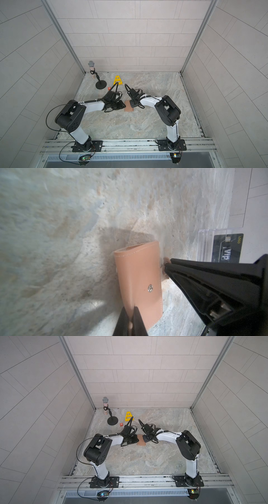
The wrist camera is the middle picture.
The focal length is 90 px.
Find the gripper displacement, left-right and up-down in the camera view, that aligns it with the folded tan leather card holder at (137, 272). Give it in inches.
right by 0.4, up by 1.2

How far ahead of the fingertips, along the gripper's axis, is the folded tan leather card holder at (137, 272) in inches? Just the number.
0.6

